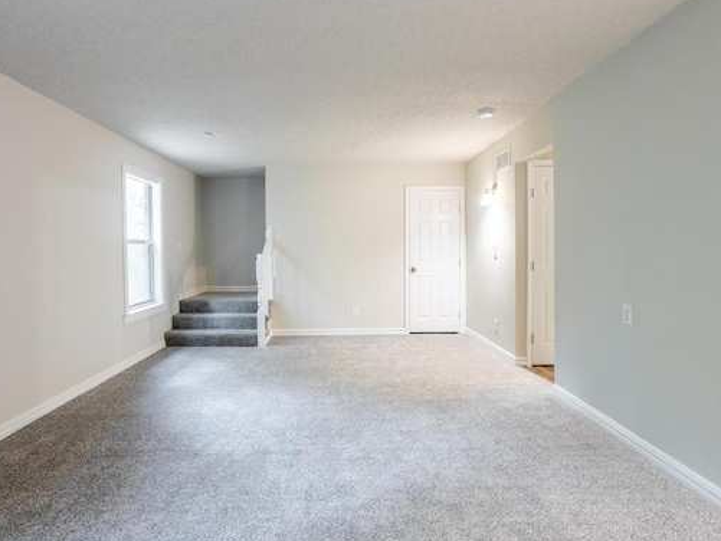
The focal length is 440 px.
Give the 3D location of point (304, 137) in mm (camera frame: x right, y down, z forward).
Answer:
(-608, -1423, 4661)

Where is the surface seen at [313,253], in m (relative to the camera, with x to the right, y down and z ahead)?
(-0.68, -0.23, 6.14)

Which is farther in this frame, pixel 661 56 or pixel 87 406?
pixel 87 406

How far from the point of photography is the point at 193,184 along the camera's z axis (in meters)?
6.57

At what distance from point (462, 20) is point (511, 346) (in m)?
3.36

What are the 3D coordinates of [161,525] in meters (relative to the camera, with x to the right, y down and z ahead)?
(-0.88, 1.12, 1.90)

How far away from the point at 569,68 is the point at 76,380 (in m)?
4.50

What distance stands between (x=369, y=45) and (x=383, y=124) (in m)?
1.65

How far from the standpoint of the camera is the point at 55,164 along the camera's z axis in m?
3.35

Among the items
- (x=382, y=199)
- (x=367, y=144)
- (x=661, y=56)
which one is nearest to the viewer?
(x=661, y=56)

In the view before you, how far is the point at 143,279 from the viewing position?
16.8 ft

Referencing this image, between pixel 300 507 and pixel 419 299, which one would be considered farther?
pixel 419 299

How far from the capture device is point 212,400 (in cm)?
351

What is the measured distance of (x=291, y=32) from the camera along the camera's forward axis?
2.41 meters

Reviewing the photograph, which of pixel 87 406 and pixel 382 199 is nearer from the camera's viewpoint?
pixel 87 406

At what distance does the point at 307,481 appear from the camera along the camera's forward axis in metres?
2.31

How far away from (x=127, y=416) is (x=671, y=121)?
3906mm

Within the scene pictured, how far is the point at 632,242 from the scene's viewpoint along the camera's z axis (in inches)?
108

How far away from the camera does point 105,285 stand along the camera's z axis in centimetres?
407

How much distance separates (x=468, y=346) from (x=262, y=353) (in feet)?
8.25

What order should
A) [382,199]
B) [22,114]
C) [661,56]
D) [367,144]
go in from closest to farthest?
[661,56] → [22,114] → [367,144] → [382,199]

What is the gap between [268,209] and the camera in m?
6.05

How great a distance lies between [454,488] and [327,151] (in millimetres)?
4095
